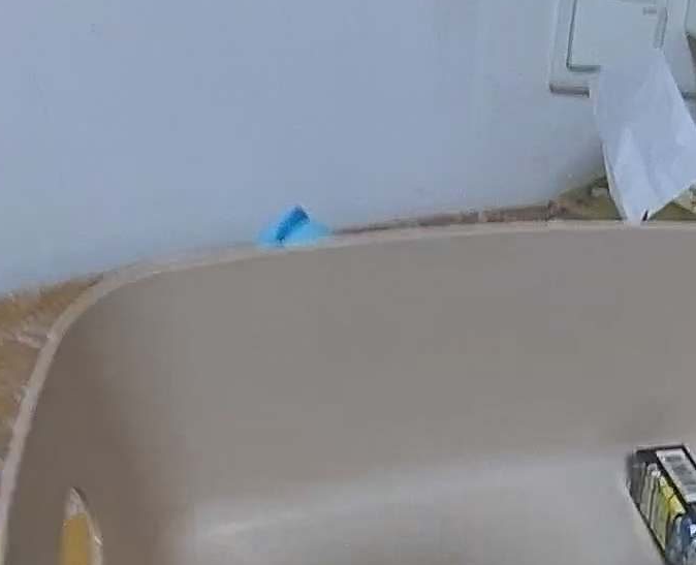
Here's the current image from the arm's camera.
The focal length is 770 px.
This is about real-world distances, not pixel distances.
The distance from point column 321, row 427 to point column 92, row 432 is 92 mm.
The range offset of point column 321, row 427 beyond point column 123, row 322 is 49 mm.
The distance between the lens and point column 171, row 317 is 244 mm.
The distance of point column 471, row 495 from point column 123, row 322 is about 161 mm.
